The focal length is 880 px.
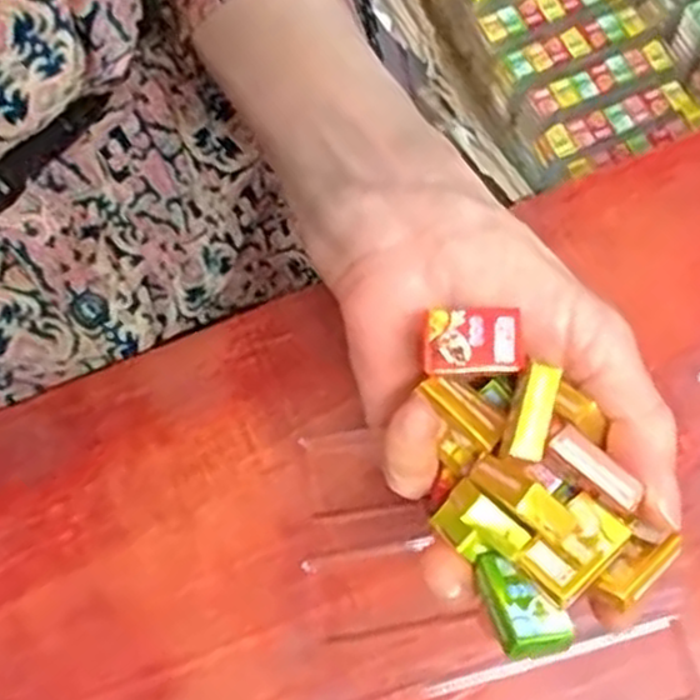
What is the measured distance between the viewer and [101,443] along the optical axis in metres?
0.341

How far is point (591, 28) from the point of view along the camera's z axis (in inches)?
27.80

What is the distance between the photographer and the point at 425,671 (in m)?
0.299

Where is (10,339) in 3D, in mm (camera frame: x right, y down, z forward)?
(-133, -4, 371)

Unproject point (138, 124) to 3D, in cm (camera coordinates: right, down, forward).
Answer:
(-8.8, -9.6, 39.2)

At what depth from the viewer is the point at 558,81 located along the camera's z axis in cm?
69.2

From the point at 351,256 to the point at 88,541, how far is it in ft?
0.511

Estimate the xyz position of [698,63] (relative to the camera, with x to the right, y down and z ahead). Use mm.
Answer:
(274, -225, 670)

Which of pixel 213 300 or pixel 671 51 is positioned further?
pixel 671 51

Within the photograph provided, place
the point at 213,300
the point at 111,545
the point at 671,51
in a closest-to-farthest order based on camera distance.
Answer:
the point at 111,545
the point at 213,300
the point at 671,51

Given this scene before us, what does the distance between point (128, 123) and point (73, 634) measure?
20.8 centimetres

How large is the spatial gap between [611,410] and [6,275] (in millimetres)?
254

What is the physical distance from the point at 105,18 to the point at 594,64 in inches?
19.17

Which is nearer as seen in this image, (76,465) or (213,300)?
(76,465)

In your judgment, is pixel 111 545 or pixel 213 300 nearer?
pixel 111 545

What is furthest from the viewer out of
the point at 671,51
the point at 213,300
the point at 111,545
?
the point at 671,51

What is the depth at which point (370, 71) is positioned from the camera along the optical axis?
0.913 ft

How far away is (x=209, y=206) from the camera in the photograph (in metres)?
0.425

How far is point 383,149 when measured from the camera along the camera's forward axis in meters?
0.256

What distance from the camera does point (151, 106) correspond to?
1.319 ft

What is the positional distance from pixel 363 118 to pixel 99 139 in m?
0.161

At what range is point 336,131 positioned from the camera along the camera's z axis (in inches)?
10.51

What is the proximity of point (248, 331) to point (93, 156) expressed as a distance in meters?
0.104
